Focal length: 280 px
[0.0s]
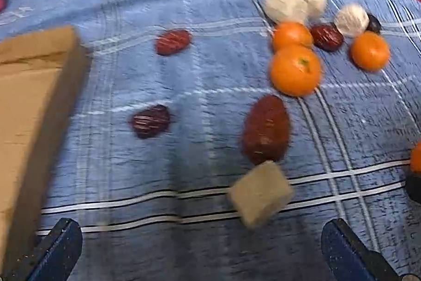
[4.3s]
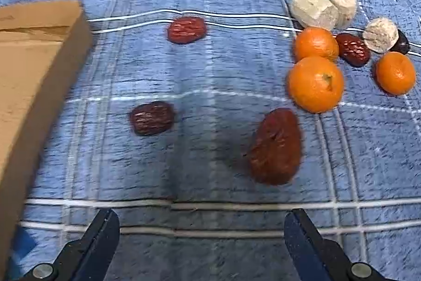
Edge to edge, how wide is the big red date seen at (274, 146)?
It measures about 2.7cm.

